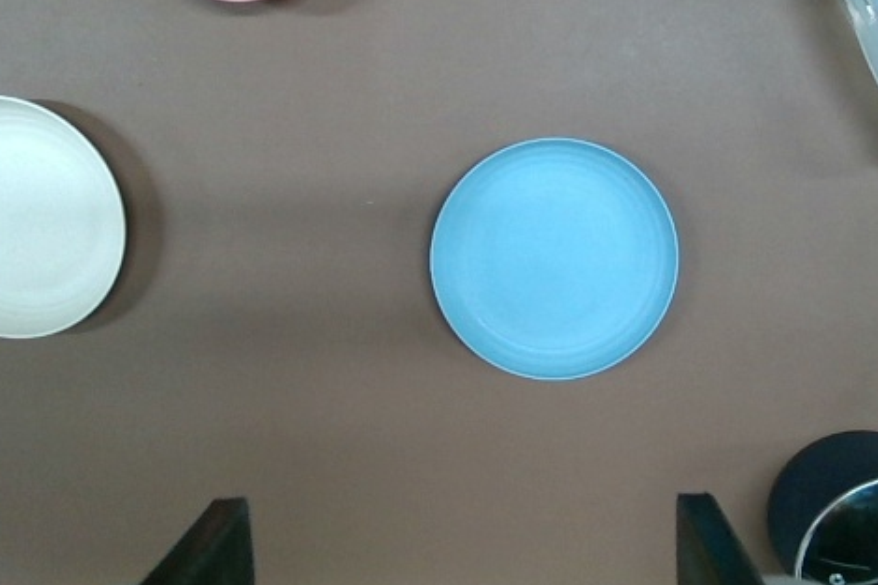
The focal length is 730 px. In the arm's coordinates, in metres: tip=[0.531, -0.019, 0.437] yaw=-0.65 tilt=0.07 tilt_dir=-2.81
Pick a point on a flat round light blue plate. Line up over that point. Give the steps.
Flat round light blue plate: pixel (552, 260)
Going straight down, the gripper lands at: (517, 221)
Gap right in the image ≈ 0.029 m
Gap up in the image ≈ -0.033 m
Image right, in the arm's axes = (cos(yaw), sin(yaw)) = (cos(-0.65), sin(-0.65)) = (0.796, -0.605)
Image up, in the arm's axes = (-sin(yaw), cos(yaw)) = (0.605, 0.796)
Move = gap right × image right + gap up × image up = 0.029 × (0.796, -0.605) + (-0.033) × (0.605, 0.796) = (0.003, -0.044) m
Goal = tip + move = (0.531, -0.019) + (0.003, -0.044) = (0.534, -0.063) m
Length of the move = √(0.003² + (-0.044)²) = 0.044 m
Already lined up (within 0.02 m)? 0.044 ≥ 0.02, so no
